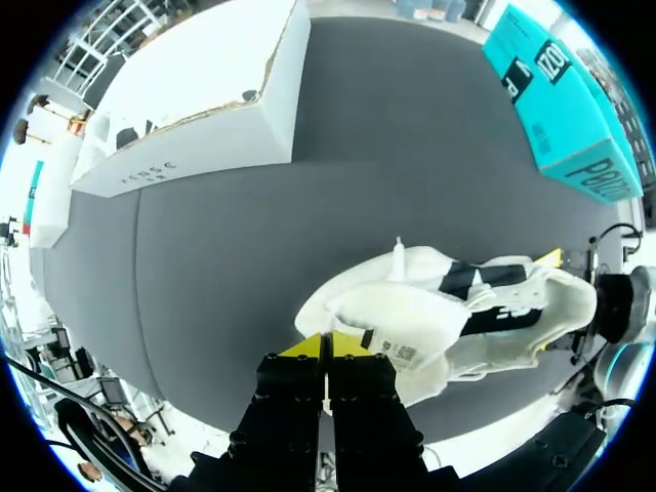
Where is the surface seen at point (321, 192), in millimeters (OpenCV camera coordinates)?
(-7, -58, 207)

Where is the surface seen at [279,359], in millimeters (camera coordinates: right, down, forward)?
(-22, 48, 86)

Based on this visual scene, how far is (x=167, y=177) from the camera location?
212mm

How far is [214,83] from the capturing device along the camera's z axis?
0.116m

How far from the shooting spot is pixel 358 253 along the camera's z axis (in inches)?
8.04

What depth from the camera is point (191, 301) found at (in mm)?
216

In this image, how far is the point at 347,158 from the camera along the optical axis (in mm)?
206

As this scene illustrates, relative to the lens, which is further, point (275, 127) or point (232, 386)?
point (232, 386)

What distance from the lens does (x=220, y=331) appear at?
0.213 m

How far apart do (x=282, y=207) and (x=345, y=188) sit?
0.216 feet

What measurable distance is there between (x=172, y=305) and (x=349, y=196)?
252 mm

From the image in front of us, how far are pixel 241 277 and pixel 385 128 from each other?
0.731 feet

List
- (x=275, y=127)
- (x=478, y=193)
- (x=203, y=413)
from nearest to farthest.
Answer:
(x=275, y=127) < (x=478, y=193) < (x=203, y=413)

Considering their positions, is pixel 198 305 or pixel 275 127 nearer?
pixel 275 127

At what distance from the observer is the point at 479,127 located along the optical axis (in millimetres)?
195

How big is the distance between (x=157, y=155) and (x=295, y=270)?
7.52 inches

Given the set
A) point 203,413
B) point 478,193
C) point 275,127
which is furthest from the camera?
point 203,413

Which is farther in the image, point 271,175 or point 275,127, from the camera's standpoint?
point 271,175

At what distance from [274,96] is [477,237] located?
237mm

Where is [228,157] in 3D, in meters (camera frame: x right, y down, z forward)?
(-0.100, -0.094, 0.185)

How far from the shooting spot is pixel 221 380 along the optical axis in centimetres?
21.3

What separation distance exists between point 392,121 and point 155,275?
35.2 centimetres

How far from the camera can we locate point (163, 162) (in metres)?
0.170
